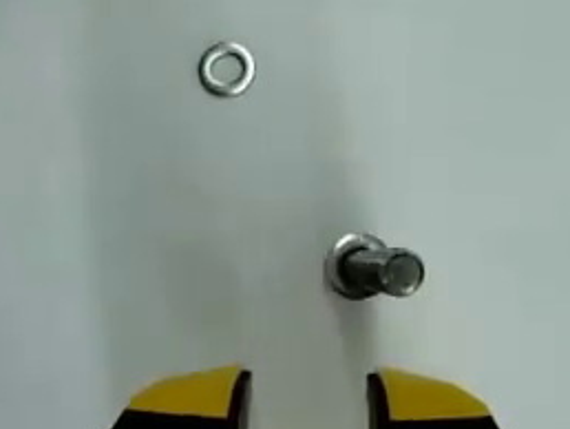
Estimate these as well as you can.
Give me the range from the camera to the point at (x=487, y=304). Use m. 0.144 meters
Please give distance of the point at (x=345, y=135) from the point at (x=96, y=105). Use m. 0.087 meters
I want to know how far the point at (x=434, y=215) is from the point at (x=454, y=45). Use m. 0.062 meters
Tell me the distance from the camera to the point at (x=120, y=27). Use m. 0.154 meters
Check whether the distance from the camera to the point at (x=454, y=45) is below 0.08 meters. no
